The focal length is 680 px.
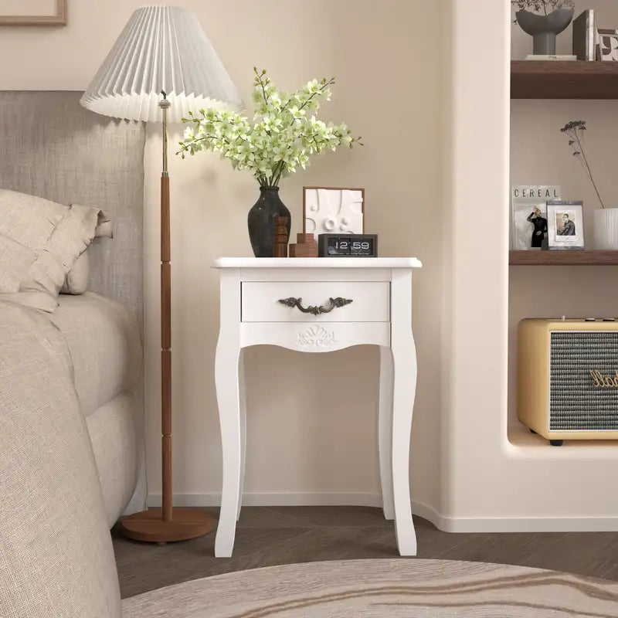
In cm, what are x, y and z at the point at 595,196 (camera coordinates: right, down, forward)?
(96, -38, 230)

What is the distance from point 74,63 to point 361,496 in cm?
167

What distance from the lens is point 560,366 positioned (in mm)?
2004

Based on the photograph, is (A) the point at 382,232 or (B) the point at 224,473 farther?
(A) the point at 382,232

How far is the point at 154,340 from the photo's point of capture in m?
2.21

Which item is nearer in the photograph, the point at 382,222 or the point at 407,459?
the point at 407,459

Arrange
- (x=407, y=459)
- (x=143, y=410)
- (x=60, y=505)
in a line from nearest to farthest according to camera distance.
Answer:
1. (x=60, y=505)
2. (x=407, y=459)
3. (x=143, y=410)

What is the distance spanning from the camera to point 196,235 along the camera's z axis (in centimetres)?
220

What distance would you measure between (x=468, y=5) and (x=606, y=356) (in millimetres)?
1080

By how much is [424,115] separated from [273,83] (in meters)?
0.49

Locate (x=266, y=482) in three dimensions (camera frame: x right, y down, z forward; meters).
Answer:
(-0.14, 0.57, 2.23)

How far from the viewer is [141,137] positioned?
213 centimetres

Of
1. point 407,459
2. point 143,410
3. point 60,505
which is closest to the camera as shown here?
point 60,505

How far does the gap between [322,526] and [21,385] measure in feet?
5.67

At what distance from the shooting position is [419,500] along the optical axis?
2131mm

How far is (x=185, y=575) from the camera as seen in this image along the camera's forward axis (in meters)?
1.61

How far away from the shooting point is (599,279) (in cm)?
229

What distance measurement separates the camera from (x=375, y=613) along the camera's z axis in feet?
1.81

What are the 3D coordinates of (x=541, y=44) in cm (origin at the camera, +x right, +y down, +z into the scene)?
(72, -82, 211)

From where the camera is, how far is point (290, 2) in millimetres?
2197

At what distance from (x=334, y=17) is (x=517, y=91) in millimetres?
630

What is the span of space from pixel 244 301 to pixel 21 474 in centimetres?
138
